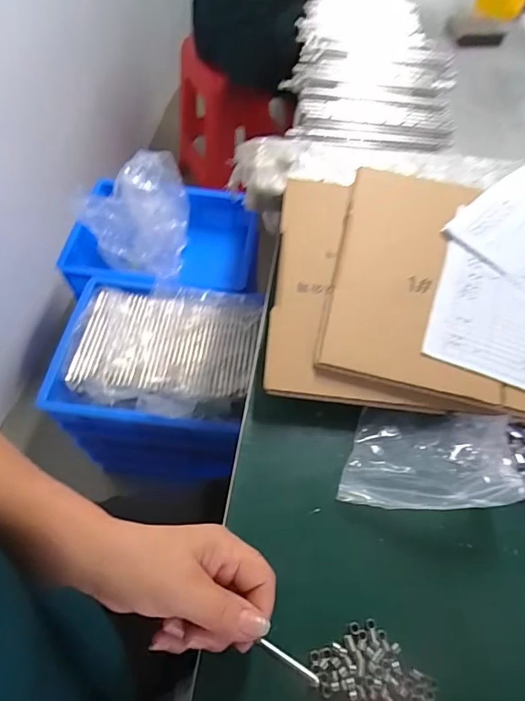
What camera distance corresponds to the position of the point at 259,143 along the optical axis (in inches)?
22.25

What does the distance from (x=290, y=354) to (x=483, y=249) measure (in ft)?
0.807

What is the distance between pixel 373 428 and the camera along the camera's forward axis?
0.389 meters

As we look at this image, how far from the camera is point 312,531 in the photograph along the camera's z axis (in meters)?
0.351

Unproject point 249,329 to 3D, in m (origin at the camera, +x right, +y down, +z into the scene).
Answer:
(-0.025, -0.040, 0.804)

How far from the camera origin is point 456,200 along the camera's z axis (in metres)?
0.479

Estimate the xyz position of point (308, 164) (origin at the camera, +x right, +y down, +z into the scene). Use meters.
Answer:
(0.059, -0.239, 0.540)

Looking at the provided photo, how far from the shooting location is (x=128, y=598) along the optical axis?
0.860 ft

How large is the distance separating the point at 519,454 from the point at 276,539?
22.7cm

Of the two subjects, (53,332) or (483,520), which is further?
(53,332)

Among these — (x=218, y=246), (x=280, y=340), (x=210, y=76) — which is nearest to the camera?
(x=280, y=340)

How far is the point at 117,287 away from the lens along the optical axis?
917 mm

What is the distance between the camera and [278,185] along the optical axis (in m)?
0.519

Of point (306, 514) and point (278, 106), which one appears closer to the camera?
point (306, 514)

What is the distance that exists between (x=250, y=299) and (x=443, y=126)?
451mm

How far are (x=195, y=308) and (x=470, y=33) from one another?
0.748 m

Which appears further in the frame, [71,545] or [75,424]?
[75,424]

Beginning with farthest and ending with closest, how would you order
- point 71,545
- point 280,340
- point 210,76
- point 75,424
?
1. point 210,76
2. point 75,424
3. point 280,340
4. point 71,545

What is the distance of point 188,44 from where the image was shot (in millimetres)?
1368

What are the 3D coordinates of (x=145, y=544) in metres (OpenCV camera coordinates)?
(-0.077, 0.128, 0.281)

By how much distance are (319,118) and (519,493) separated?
1.710 ft

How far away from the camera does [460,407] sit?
0.380m

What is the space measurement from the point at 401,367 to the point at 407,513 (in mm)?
126
